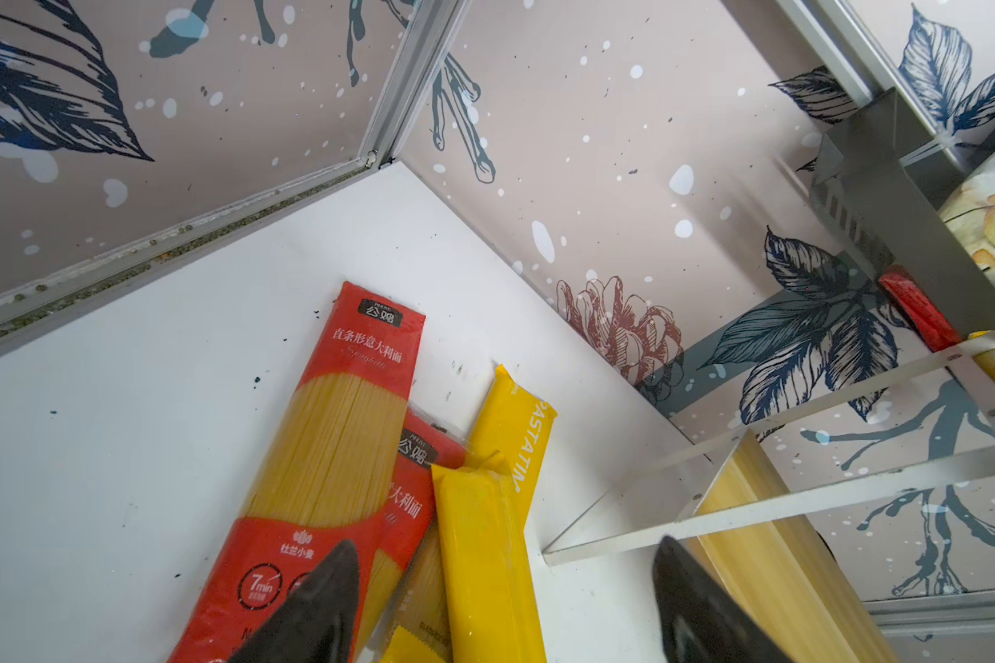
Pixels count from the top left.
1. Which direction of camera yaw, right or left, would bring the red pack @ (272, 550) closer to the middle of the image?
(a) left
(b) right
a
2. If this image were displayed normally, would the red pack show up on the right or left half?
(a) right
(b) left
b
